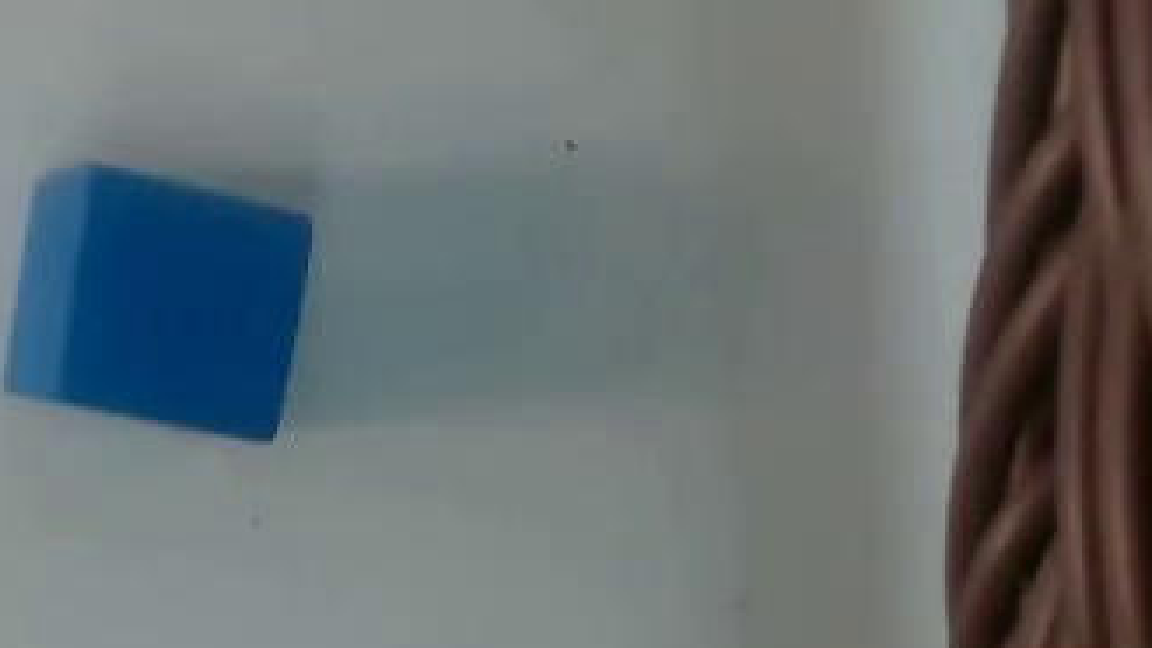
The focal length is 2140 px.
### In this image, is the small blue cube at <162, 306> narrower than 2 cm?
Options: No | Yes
No

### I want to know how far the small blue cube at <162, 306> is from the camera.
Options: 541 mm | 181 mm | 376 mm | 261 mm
261 mm

